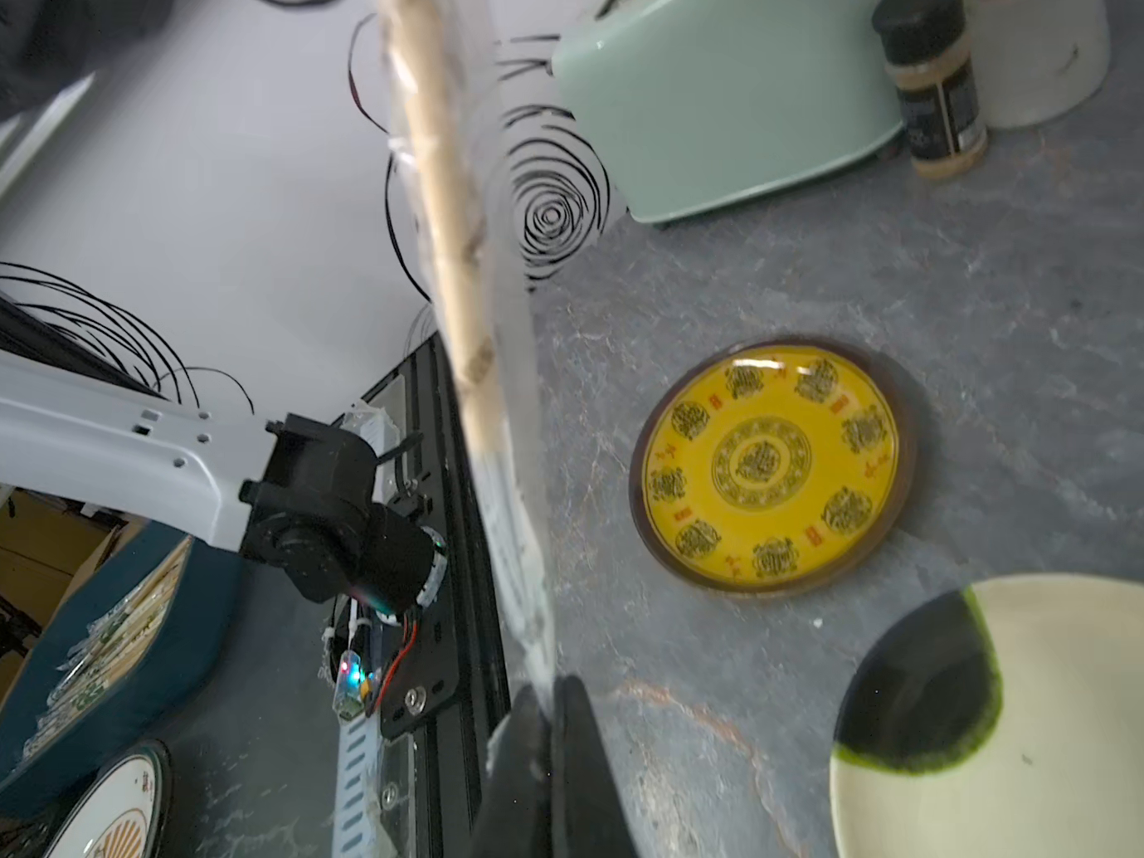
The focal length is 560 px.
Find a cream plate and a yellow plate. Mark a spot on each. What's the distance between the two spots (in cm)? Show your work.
Cream plate: pixel (1086, 732), depth: about 18.2 cm
Yellow plate: pixel (776, 451), depth: about 30.8 cm
Gap in the image plane: about 8.9 cm
Depth gap = 30.8 - 18.2 = 12.6 cm
Straight-line distance = sqrt(gap in the image plane^2 + depth gap^2) = sqrt(8.9^2 + 12.6^2) = 15.4 cm
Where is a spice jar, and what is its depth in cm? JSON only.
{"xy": [920, 16], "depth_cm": 28.2}
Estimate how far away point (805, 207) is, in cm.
40.6
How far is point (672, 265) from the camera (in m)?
0.466
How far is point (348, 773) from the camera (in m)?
0.366
